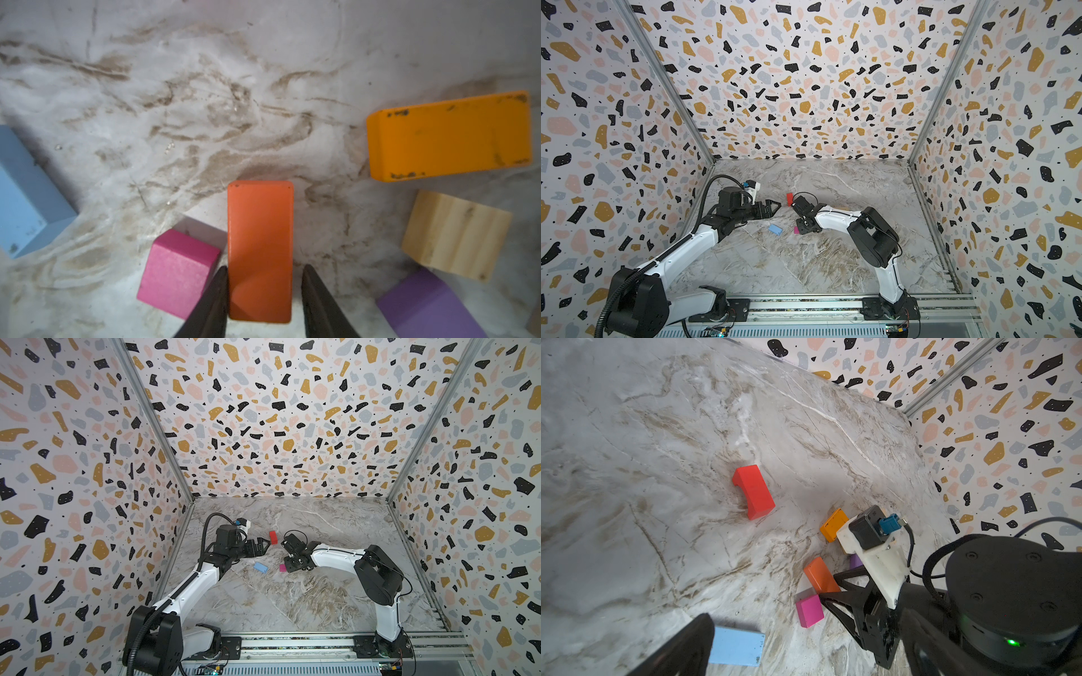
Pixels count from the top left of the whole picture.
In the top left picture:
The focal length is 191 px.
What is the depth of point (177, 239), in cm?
9.6
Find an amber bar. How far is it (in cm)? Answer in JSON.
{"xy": [448, 134], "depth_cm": 7.8}
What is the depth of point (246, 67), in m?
0.096
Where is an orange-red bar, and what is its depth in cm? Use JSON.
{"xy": [261, 234], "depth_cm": 8.4}
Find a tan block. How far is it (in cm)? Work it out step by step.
Location: (456, 234)
Opposite edges: (445, 271), (465, 200)
Size in the image = √((465 - 445)² + (271 - 200)²) = 74 px
True size ≈ 3.0 cm
Distance from the camera = focal length × true size / size in the image = 191 × 3.0 / 74 = 7.7 cm
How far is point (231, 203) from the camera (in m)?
0.085
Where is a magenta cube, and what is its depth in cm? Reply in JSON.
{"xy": [178, 272], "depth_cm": 8.9}
